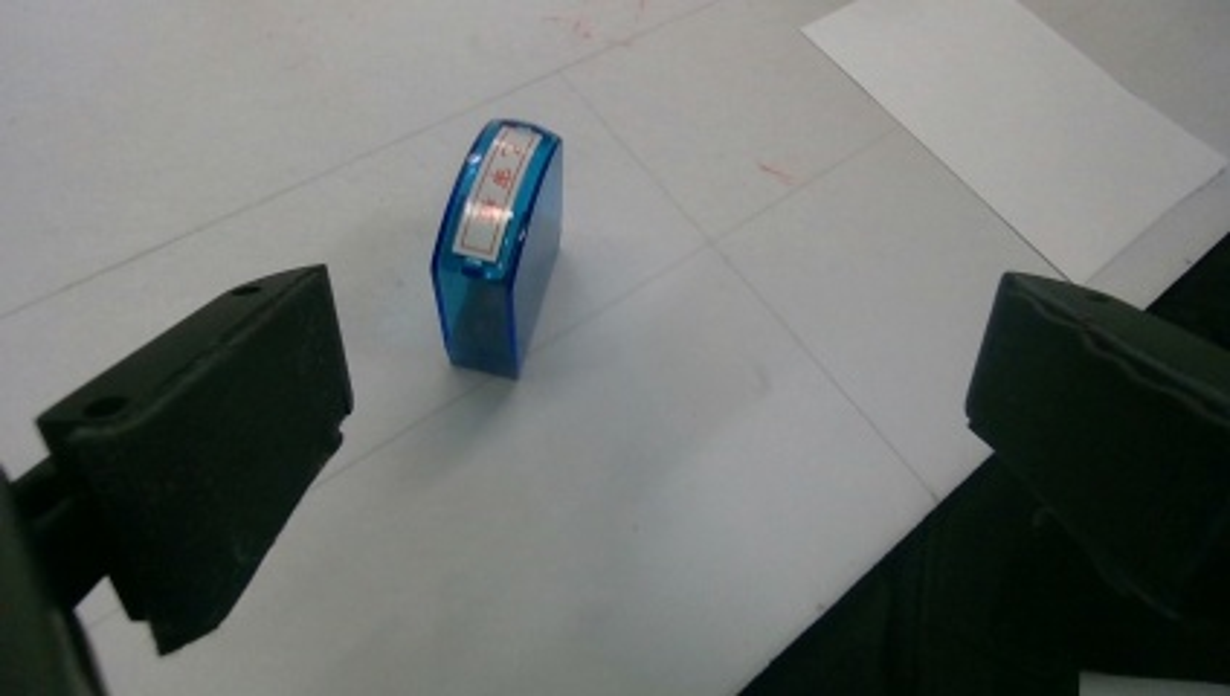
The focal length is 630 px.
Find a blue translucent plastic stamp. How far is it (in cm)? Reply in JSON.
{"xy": [497, 242], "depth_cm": 13.9}
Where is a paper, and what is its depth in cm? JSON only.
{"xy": [1066, 152], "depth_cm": 25.0}
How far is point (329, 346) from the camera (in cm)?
8.5
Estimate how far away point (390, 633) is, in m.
0.15
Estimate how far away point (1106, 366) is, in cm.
6.7
